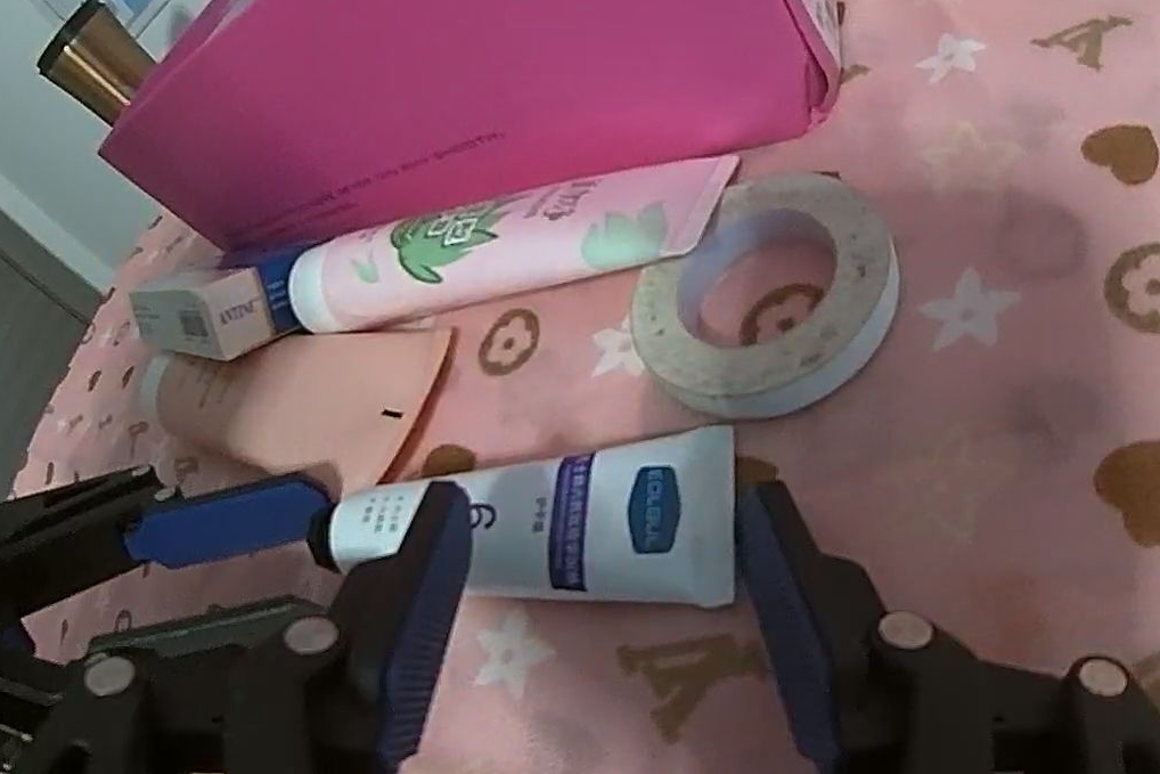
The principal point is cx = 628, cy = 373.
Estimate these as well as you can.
Hey, could you tell me where the tape roll sits relative to the gripper camera? Give me x, y, z in m, with the axes defined as x right, y down, z forward.
=> (0.026, 0.011, 0.134)
Give three numbers, x, y, z, in m: the position of the copper cylinder relative to the camera, with axes x right, y down, z forward.
=> (-0.424, -0.222, 0.443)
